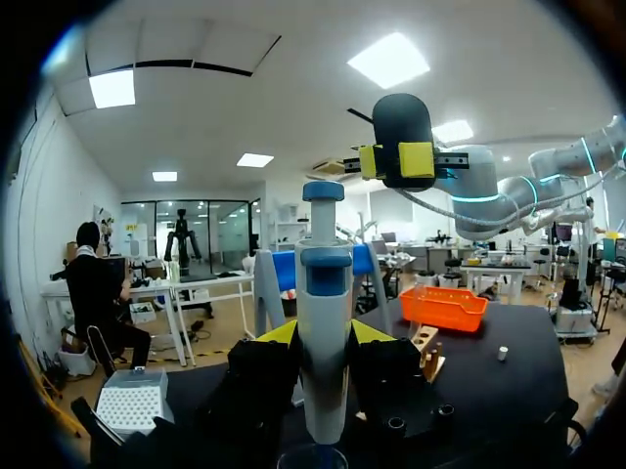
Question: Looking at this photo, what's the depth of the spot at (243, 329) (centimeters)? Just the number.
Answer: 224

Question: Looking at this photo, what's the depth of the spot at (436, 155) (centimeters)? Just the number.
Answer: 18

Question: Looking at this photo, what's the depth of the spot at (400, 220) (centimeters)? Just the number.
Answer: 568

Question: Looking at this photo, what's the depth of the spot at (156, 184) (centimeters)? Just the number.
Answer: 374

Question: Looking at this photo, what's the depth of the spot at (478, 375) (centimeters)? Just the number.
Answer: 27

